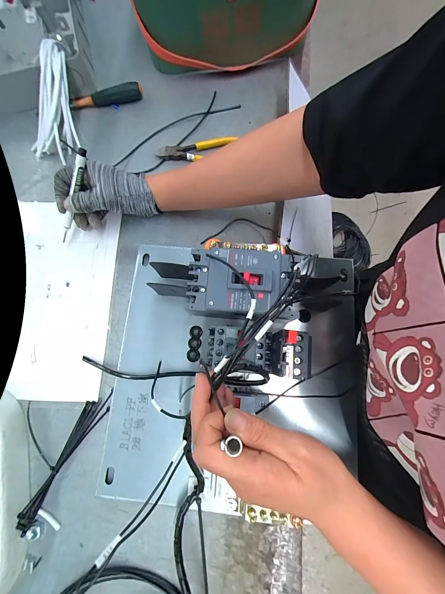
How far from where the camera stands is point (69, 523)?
30.2 centimetres

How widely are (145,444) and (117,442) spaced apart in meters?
0.035

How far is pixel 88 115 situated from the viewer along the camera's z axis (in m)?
0.426

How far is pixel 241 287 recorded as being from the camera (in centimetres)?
27.7

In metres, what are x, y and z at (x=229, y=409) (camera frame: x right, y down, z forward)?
(0.006, 0.091, 0.200)

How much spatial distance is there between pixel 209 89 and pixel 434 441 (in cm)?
55.7

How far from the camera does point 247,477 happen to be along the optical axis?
0.172m

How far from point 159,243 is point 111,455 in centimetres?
29.1

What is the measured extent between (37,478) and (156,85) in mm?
630

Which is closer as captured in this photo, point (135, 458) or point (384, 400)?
point (384, 400)

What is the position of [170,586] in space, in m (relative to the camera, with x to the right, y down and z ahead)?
(-0.059, 0.327, 0.282)

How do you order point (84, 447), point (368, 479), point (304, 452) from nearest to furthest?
point (304, 452) → point (368, 479) → point (84, 447)

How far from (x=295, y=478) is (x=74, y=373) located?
30.2 cm

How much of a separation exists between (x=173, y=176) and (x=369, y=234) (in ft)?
3.107

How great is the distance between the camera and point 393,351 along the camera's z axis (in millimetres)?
189

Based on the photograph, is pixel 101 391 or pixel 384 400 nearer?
pixel 384 400

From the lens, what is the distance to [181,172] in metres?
0.327

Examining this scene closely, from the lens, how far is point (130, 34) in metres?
0.472

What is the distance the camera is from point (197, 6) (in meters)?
0.372

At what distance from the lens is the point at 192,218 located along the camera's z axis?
389 millimetres

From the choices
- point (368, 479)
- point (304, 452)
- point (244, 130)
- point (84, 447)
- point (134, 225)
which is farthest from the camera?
point (244, 130)

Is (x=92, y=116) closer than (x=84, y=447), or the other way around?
(x=84, y=447)

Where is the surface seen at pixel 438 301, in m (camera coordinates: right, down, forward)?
(0.141, 0.003, 0.162)
